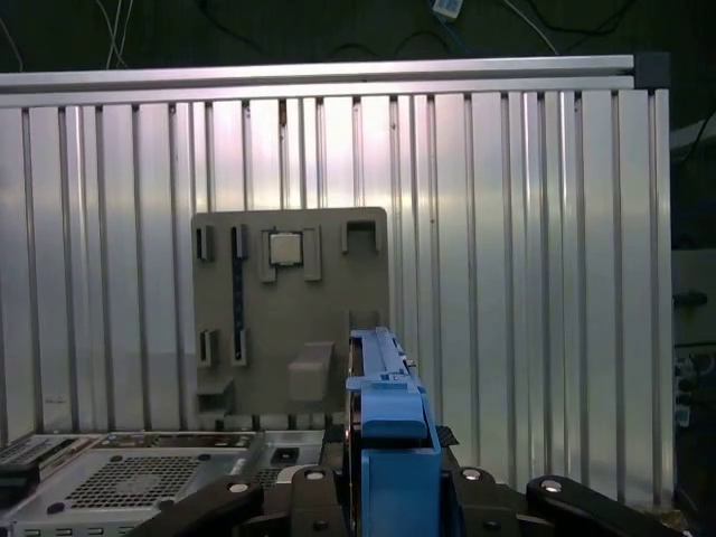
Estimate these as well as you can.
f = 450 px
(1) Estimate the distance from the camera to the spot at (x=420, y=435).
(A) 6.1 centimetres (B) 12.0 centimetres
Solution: B
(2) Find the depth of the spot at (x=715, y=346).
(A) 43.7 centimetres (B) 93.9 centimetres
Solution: B
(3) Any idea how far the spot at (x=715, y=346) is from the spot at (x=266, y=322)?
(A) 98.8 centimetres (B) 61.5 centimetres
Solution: A
